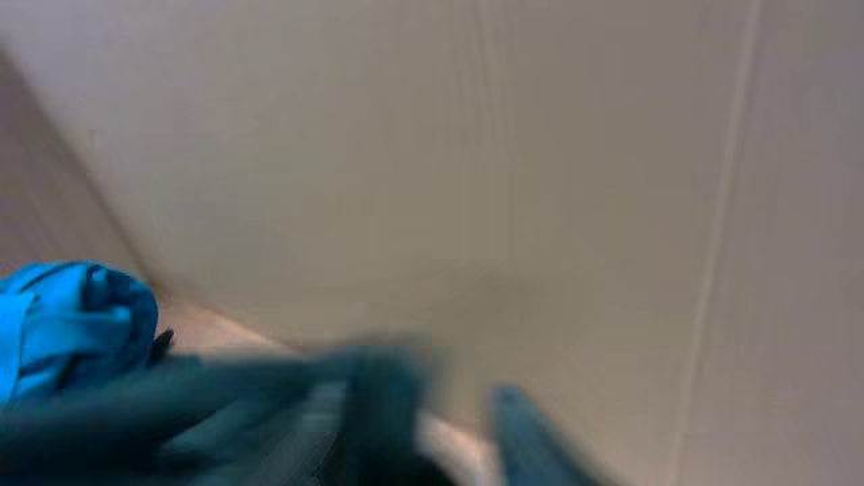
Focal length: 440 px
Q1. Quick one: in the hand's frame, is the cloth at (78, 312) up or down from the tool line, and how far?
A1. Go 5.5 in down.

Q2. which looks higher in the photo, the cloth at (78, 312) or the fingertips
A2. The cloth at (78, 312) is higher in the photo.

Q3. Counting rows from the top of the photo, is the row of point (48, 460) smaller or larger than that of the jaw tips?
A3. The row number is larger for point (48, 460).

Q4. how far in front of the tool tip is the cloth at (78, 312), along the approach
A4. 9.5 in more.

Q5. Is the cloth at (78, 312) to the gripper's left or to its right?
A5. It's left for the cloth at (78, 312).

